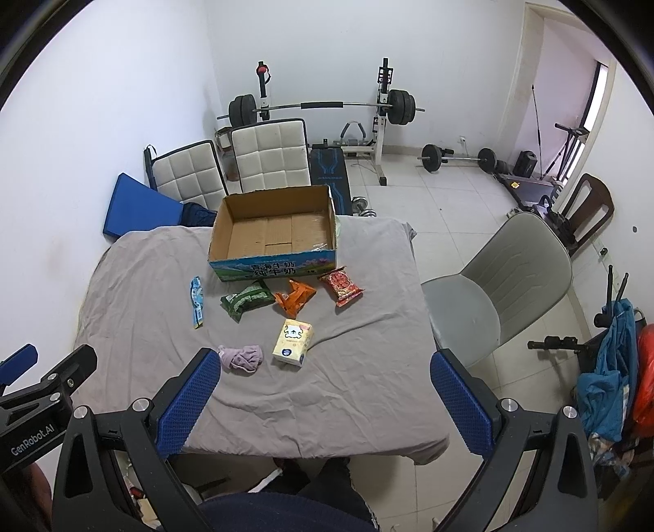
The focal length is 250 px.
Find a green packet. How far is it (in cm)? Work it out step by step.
Position in the image: (247, 299)
Edges: (226, 312), (268, 288)
Size in the image = √((268 − 226)² + (312 − 288)²) = 48 px
True size ≈ 12.6 cm
Depth = focal length × true size / size in the image = 250 × 12.6 / 48 = 65.6 cm
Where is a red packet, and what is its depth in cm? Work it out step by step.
Position in the image: (340, 285)
Edges: (333, 271), (351, 300)
Size in the image = √((351 − 333)² + (300 − 271)²) = 34 px
True size ≈ 8.9 cm
Depth = focal length × true size / size in the image = 250 × 8.9 / 34 = 65.4 cm
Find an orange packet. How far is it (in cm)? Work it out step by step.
Position in the image: (295, 302)
Edges: (282, 308), (303, 283)
Size in the image = √((303 − 282)² + (308 − 283)²) = 33 px
True size ≈ 8.1 cm
Depth = focal length × true size / size in the image = 250 × 8.1 / 33 = 61.4 cm
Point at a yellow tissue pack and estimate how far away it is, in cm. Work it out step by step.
Position in the image: (293, 336)
Edges: (285, 363), (301, 322)
Size in the image = √((301 − 285)² + (363 − 322)²) = 44 px
True size ≈ 9.8 cm
Depth = focal length × true size / size in the image = 250 × 9.8 / 44 = 55.7 cm
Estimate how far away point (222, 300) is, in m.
0.621
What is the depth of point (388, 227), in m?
0.770
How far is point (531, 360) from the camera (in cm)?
115.6
